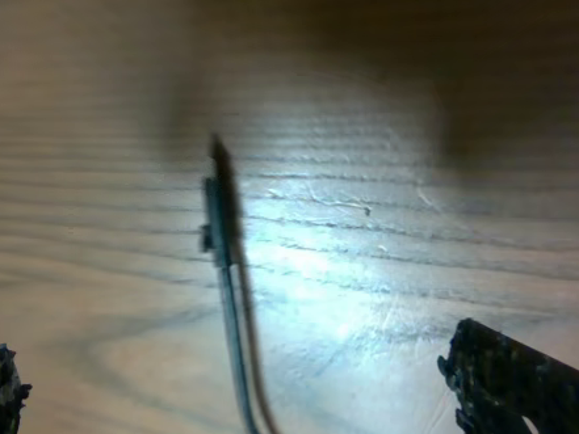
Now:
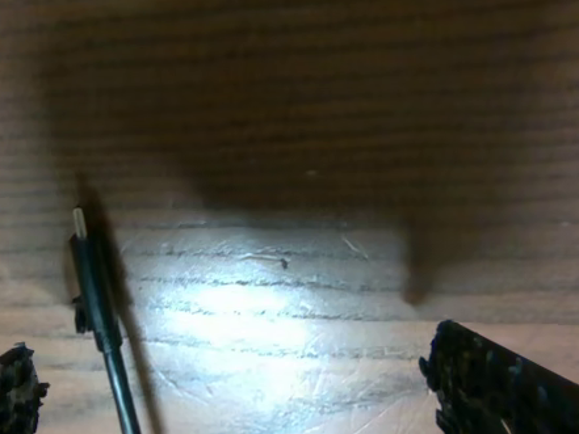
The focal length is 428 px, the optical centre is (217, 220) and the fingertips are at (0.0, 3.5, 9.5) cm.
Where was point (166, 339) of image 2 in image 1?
[265, 266]
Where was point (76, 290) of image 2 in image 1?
[204, 219]
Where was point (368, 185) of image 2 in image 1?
[443, 149]
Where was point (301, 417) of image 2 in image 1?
[371, 343]
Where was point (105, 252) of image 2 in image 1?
[226, 193]
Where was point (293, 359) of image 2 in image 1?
[368, 293]
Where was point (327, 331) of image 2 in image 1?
[399, 271]
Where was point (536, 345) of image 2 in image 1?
out of view
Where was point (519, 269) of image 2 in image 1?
out of view
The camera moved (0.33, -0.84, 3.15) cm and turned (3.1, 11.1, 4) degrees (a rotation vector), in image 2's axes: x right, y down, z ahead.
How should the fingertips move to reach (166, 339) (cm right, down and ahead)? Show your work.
Match in image 1: (265, 266)
Lens distortion: small
Without the rotation = (265, 266) rotated by (-3.1, -11.1, -4) degrees = (186, 289)
Shift in y = 289 - 339 = -50 px
Pixels from centre = 289 - 220 = 69 px
Depth = (focal length * move down - pixels from centre * move ahead) / shift = (428 * (-0.84) - 69 * 3.15) / (-50) = (-359.52 - 217.35) / (-50) = -576.87 / (-50) = 11.5 cm
Right of the camera = (x - centre x) * depth / focal length = (166 - 217) * 11.5 / 428 = -1.4 cm
Down from the camera = (y - centre y) * depth / focal length = (339 - 220) * 11.5 / 428 = 3.2 cm
Offset = (right, down, depth) - fingertips = (-1.4, 3.2, 11.5) - (0.0, 3.5, 9.5) = (-1.4, -0.3, 2.0) cm
Between the fingers? no
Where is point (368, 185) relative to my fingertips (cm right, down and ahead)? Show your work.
Match in image 1: (443, 149)
Lens distortion: small
Without the rotation = (443, 149) rotated by (-3.1, -11.1, -4) degrees = (340, 166)
Shift in x = 340 - 368 = -28 px
Pixels from centre = 340 - 217 = 123 px
Depth = (focal length * move right - pixels from centre * move ahead) / shift = (428 * 0.33 - 123 * 3.15) / (-28) = (141.24 - 387.45) / (-28) = -246.21 / (-28) = 8.8 cm
Right of the camera = (x - centre x) * depth / focal length = (368 - 217) * 8.8 / 428 = 3.1 cm
Down from the camera = (y - centre y) * depth / focal length = (185 - 220) * 8.8 / 428 = -0.7 cm
Offset = (right, down, depth) - fingertips = (3.1, -0.7, 8.8) - (0.0, 3.5, 9.5) = (3.1, -4.2, -0.7) cm
Between the fingers? no
